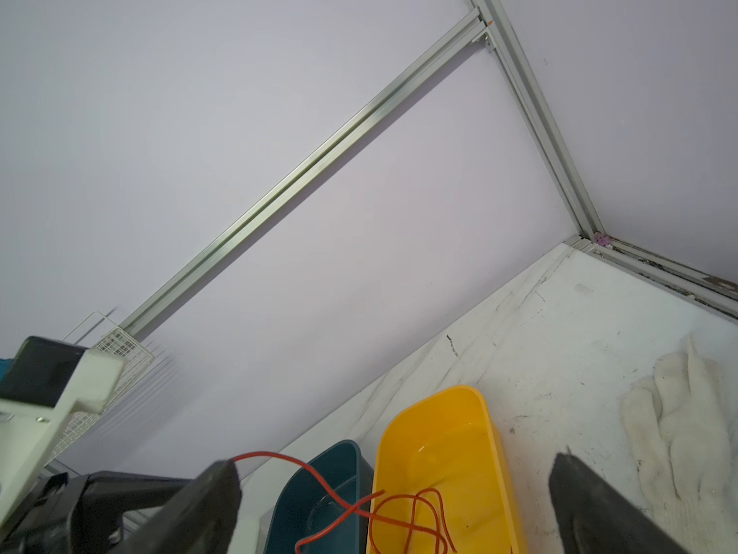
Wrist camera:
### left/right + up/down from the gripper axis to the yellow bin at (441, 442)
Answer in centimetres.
7.4 cm right / 30.8 cm down

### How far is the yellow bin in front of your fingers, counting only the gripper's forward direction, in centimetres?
26.0 cm

